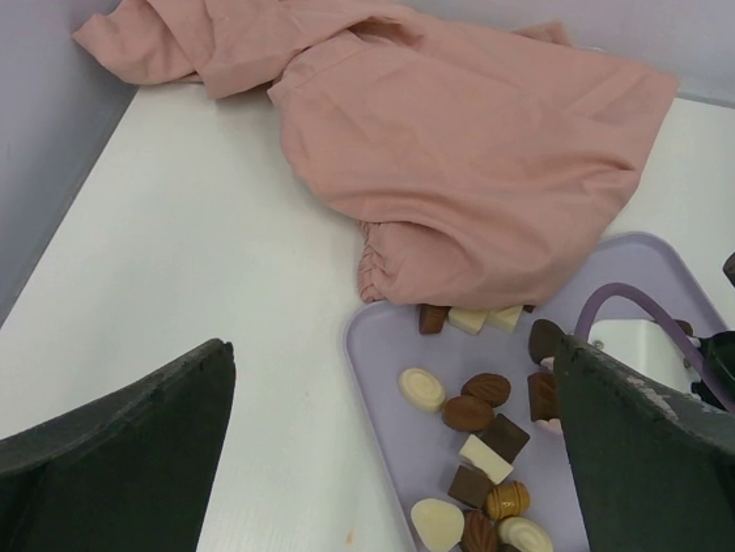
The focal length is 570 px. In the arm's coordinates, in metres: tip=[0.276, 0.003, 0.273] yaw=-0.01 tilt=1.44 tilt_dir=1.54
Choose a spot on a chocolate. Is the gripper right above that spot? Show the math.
Chocolate: at (489, 386)
Going straight down, the gripper lands at: (361, 514)
Gap right in the picture ≈ 0.090 m
Gap up in the picture ≈ 0.085 m
Picture right, in the arm's axes = (cos(yaw), sin(yaw)) = (cos(-0.01), sin(-0.01)) = (1.000, -0.010)
Picture up, in the arm's axes = (-sin(yaw), cos(yaw)) = (0.010, 1.000)
Move = gap right × picture right + gap up × picture up = 0.090 × (1.000, -0.010) + 0.085 × (0.010, 1.000) = (0.091, 0.084) m
Goal = tip + move = (0.276, 0.003) + (0.091, 0.084) = (0.367, 0.087) m
Distance to move = √(0.091² + 0.084²) = 0.124 m
Lined up (within 0.02 m)? 0.124 ≥ 0.02, so no
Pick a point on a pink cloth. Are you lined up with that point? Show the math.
Pink cloth: at (470, 131)
Going straight down, the gripper lands at: (361, 514)
Gap right in the picture ≈ 0.085 m
Gap up in the picture ≈ 0.302 m
Picture right, in the arm's axes = (cos(yaw), sin(yaw)) = (cos(-0.01), sin(-0.01)) = (1.000, -0.010)
Picture up, in the arm's axes = (-sin(yaw), cos(yaw)) = (0.010, 1.000)
Move = gap right × picture right + gap up × picture up = 0.085 × (1.000, -0.010) + 0.302 × (0.010, 1.000) = (0.088, 0.301) m
Goal = tip + move = (0.276, 0.003) + (0.088, 0.301) = (0.364, 0.304) m
Distance to move = √(0.088² + 0.301²) = 0.314 m
Lined up (within 0.02 m)? 0.314 ≥ 0.02, so no
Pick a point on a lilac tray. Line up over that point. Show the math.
Lilac tray: at (634, 259)
Going straight down, the gripper lands at: (361, 514)
Gap right in the picture ≈ 0.237 m
Gap up in the picture ≈ 0.211 m
Picture right, in the arm's axes = (cos(yaw), sin(yaw)) = (cos(-0.01), sin(-0.01)) = (1.000, -0.010)
Picture up, in the arm's axes = (-sin(yaw), cos(yaw)) = (0.010, 1.000)
Move = gap right × picture right + gap up × picture up = 0.237 × (1.000, -0.010) + 0.211 × (0.010, 1.000) = (0.239, 0.209) m
Goal = tip + move = (0.276, 0.003) + (0.239, 0.209) = (0.515, 0.212) m
Distance to move = √(0.239² + 0.209²) = 0.317 m
Lined up already (within 0.02 m)? 0.317 ≥ 0.02, so no
